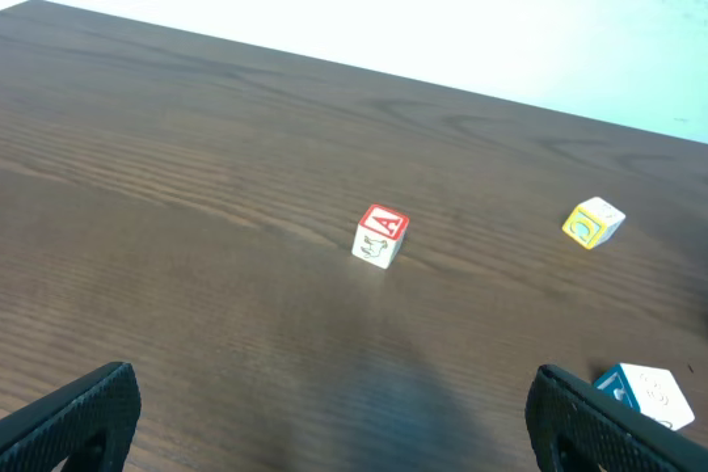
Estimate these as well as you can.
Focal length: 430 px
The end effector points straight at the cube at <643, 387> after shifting 18.1cm right and 11.2cm down.
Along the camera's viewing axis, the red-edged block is 30.5cm out.
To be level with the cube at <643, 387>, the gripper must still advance 10.9cm.
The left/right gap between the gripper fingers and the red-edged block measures 3.7cm right.
